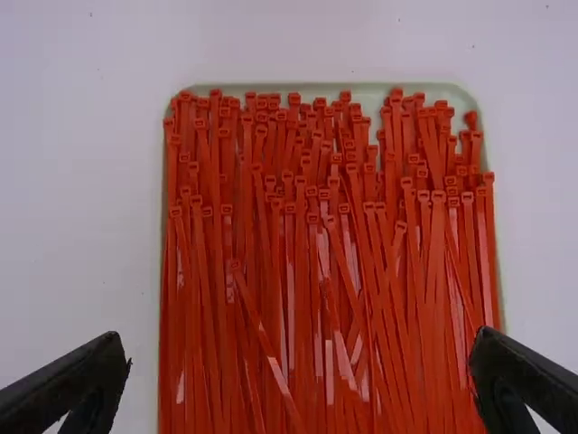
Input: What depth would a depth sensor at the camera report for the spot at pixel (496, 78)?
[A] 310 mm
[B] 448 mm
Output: [A]
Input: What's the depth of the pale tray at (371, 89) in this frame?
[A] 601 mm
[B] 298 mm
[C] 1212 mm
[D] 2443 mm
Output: [B]
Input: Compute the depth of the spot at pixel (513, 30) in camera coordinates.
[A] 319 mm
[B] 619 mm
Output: [A]
